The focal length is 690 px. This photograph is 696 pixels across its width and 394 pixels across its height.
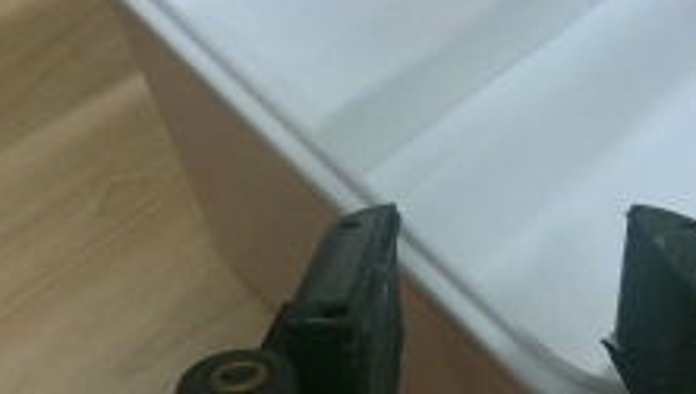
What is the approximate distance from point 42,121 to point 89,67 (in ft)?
0.100

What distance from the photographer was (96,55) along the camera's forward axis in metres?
0.307

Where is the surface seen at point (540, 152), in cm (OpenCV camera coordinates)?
(4.6, -1.1, 16.0)

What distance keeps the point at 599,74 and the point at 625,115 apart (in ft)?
0.047

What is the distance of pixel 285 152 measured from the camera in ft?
0.379

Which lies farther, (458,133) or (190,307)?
(190,307)

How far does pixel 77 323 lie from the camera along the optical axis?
0.796 feet

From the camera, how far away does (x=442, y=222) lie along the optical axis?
0.490 feet

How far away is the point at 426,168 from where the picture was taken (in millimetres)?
160

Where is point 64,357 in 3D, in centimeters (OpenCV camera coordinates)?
(-9.2, 5.3, 23.7)

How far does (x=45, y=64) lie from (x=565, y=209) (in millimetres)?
237

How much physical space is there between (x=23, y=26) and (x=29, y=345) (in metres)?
0.145

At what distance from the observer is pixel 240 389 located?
70 millimetres

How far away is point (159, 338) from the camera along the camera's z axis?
0.239 metres

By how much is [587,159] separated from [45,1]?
25.8 centimetres

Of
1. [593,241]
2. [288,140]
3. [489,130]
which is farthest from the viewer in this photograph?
[489,130]

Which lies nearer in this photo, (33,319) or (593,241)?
(593,241)

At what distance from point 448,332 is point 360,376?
0.085 ft

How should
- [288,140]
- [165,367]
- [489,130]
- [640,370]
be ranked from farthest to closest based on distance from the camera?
[165,367] > [489,130] > [288,140] > [640,370]

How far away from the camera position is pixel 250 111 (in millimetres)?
120

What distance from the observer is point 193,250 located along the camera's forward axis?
25.6 cm

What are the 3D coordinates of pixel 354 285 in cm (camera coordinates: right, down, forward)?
(0.1, 1.0, 8.1)

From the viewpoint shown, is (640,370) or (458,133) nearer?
(640,370)
